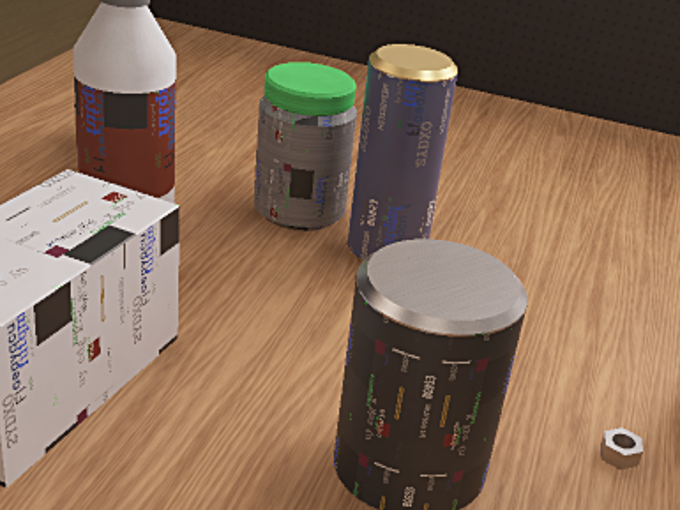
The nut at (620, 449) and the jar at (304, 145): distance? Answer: 277 millimeters
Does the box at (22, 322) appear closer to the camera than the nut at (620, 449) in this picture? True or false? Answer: true
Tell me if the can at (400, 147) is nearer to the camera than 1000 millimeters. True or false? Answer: true
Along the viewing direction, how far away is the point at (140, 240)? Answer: 486 millimeters
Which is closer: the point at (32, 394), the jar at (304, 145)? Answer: the point at (32, 394)
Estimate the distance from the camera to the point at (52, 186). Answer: 513 millimeters
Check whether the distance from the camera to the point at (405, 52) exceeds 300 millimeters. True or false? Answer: true
